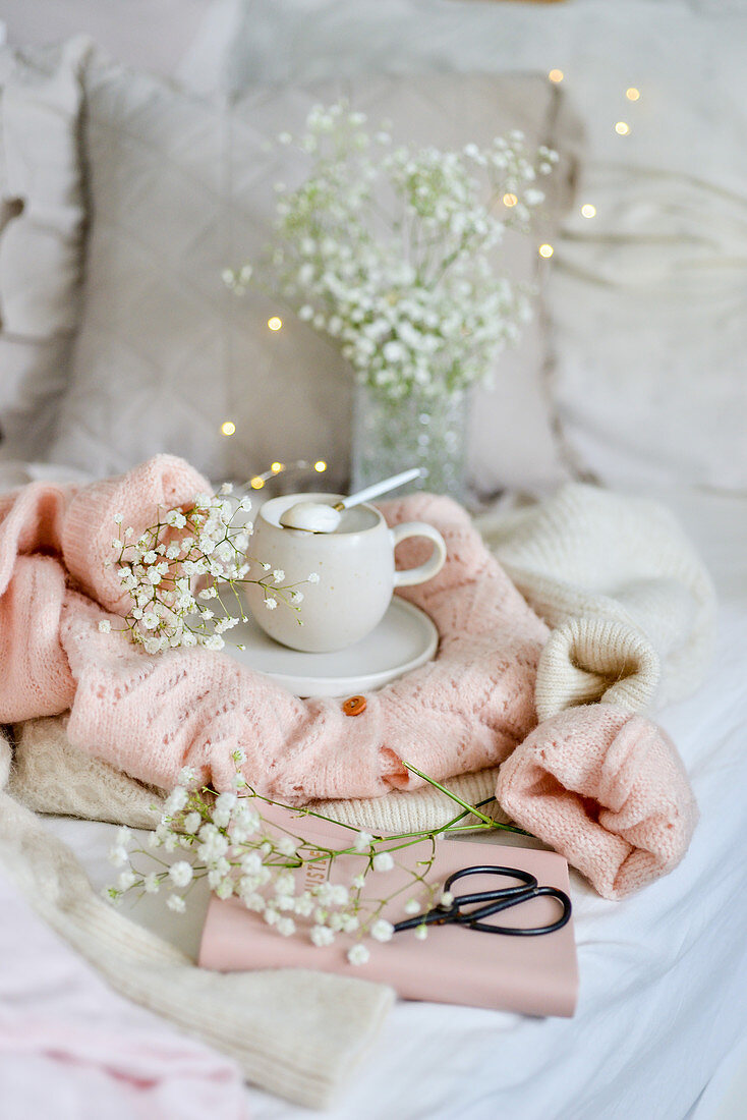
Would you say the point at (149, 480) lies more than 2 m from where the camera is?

No.

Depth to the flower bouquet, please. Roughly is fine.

The camera is 1.24 m from the flower bouquet.

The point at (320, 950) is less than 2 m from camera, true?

Yes.

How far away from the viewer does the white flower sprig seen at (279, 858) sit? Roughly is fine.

Maybe 0.80 m.

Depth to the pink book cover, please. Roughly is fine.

I'd say 0.74 m.

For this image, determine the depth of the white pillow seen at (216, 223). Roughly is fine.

1.37 m, roughly.

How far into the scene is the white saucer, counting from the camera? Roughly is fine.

Approximately 0.94 m.

